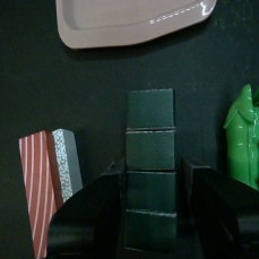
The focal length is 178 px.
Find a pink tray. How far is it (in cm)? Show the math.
Position in the image: (133, 23)
Opposite edges: (58, 25), (191, 25)
Size in pixels = 191 - 58 = 133 px
Physical size ≈ 12.4 cm
Depth = focal length · physical size / size in pixels = 178 · 12.4 / 133 = 16.6 cm
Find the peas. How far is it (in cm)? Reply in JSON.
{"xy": [252, 131], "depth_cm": 12.9}
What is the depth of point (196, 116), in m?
0.155
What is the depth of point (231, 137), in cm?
13.4
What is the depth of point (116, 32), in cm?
15.9
